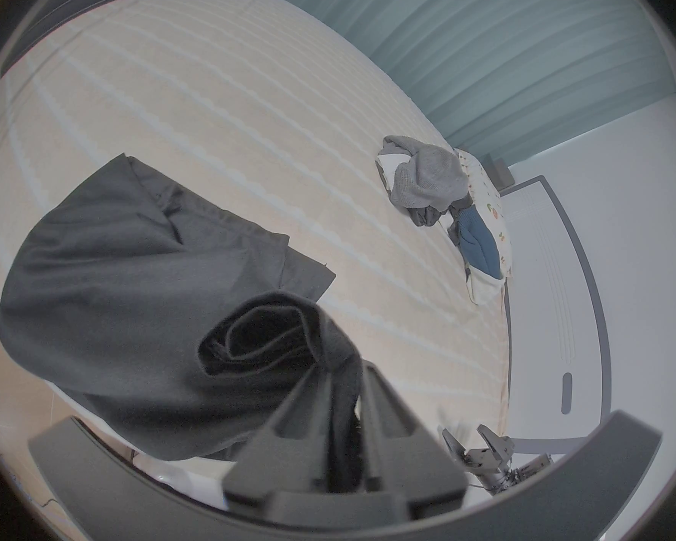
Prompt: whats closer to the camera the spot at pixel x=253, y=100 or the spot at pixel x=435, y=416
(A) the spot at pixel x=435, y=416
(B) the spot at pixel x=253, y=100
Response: (B) the spot at pixel x=253, y=100

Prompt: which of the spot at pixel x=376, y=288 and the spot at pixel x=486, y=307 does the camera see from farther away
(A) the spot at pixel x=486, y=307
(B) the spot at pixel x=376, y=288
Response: (A) the spot at pixel x=486, y=307

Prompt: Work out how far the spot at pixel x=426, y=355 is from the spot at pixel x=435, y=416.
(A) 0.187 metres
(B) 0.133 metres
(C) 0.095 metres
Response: (B) 0.133 metres

